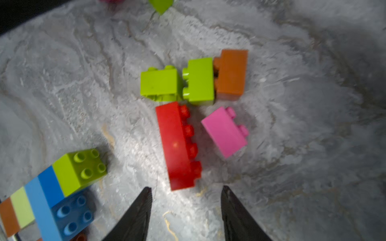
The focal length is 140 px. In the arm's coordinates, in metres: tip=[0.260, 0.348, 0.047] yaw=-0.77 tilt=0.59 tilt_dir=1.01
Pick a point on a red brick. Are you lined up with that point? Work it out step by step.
Red brick: pixel (178, 145)
Spot straight below the gripper: (189, 191)
Gap right in the image ≈ -0.009 m
Gap up in the image ≈ 0.031 m
Image right, in the arm's axes = (cos(yaw), sin(yaw)) = (cos(-0.77), sin(-0.77)) = (0.718, -0.696)
Image up, in the arm's axes = (-sin(yaw), cos(yaw)) = (0.696, 0.718)
Move = gap right × image right + gap up × image up = -0.009 × (0.718, -0.696) + 0.031 × (0.696, 0.718) = (0.015, 0.029) m
Goal = tip + move = (0.260, 0.348) + (0.015, 0.029) = (0.275, 0.377) m
Distance to move = √(0.015² + 0.029²) = 0.033 m
Lined up (within 0.02 m)? 0.033 ≥ 0.02, so no
